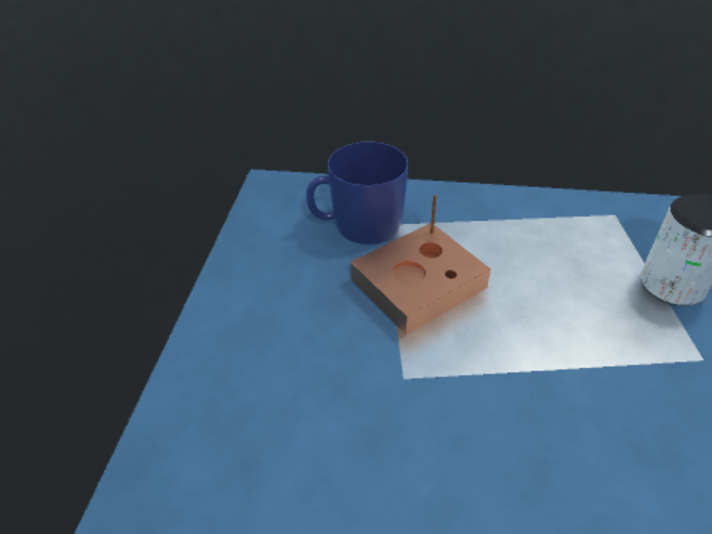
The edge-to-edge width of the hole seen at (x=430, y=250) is 1.1 inches.
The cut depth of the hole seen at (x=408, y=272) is 0.2 inches.
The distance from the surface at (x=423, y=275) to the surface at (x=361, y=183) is 7.3 inches.
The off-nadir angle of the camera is 47 degrees.
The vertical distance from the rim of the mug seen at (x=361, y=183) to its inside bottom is 3.6 inches.
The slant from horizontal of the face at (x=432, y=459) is 0 degrees.
